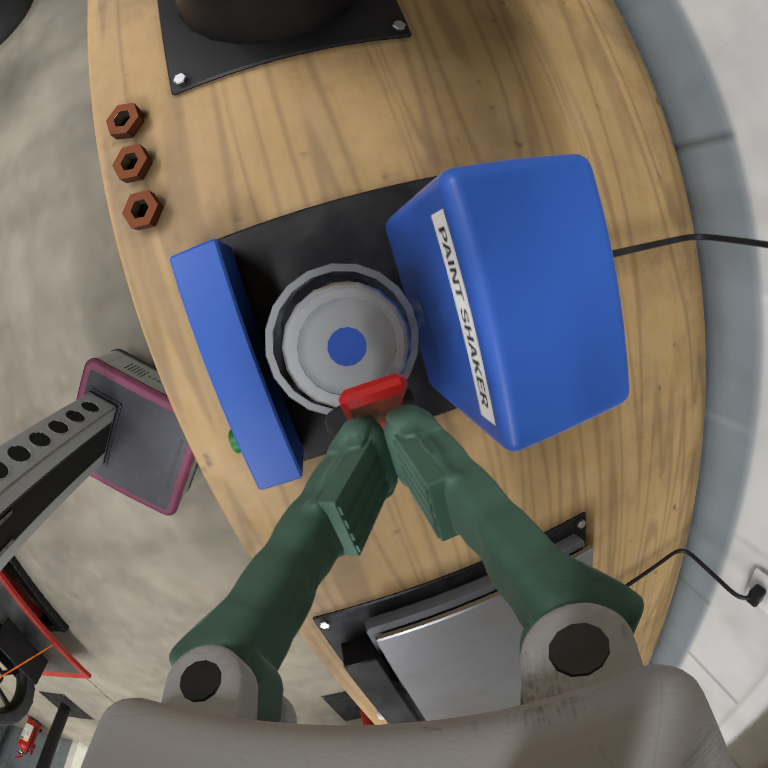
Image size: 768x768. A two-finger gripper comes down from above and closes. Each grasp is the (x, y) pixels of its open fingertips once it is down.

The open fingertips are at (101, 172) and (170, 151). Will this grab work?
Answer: Yes

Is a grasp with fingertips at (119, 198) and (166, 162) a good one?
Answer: No

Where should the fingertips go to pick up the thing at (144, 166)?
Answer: [[117, 191], [153, 139]]

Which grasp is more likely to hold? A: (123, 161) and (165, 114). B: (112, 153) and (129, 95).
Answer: B

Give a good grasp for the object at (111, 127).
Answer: [[107, 146], [148, 101]]

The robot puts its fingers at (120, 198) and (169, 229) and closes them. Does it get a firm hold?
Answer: Yes

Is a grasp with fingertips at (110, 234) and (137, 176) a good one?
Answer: No

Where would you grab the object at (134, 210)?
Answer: [[132, 241], [159, 182]]

